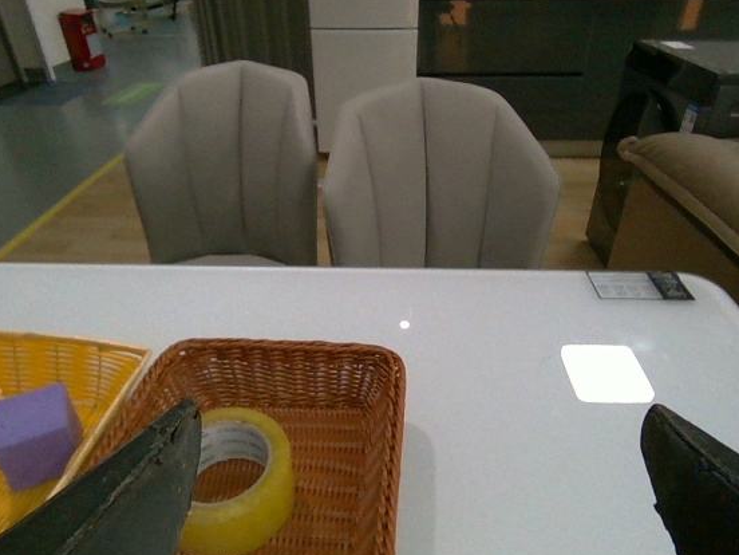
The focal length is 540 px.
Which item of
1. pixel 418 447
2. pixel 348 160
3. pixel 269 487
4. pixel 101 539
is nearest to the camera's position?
pixel 101 539

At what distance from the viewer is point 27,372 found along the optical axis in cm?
56.6

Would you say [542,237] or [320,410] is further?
[542,237]

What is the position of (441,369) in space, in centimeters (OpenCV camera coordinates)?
(8.4, 10.7, 61.7)

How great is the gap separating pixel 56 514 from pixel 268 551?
1.287 ft

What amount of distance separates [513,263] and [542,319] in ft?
1.164

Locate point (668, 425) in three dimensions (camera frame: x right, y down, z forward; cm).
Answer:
(5.2, 2.6, 8.9)

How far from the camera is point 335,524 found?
43.1 cm

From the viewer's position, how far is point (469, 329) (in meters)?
0.697

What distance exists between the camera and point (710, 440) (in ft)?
0.275

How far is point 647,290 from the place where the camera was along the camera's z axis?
774 millimetres

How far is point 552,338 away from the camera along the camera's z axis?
68.1 cm

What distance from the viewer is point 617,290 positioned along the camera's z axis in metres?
0.775

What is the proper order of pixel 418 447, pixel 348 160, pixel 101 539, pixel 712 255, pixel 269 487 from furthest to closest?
pixel 712 255, pixel 348 160, pixel 418 447, pixel 269 487, pixel 101 539

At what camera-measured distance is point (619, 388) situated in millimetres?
600

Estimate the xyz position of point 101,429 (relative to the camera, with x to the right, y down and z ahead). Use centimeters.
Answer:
(-23.1, 13.1, 45.6)

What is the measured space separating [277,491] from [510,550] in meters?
0.197

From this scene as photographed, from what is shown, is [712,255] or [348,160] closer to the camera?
[348,160]

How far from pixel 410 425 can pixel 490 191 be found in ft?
2.006

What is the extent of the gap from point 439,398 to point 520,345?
155 mm

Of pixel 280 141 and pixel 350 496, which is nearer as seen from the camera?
pixel 350 496

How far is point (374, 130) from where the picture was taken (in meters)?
0.997

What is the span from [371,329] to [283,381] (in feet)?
0.601
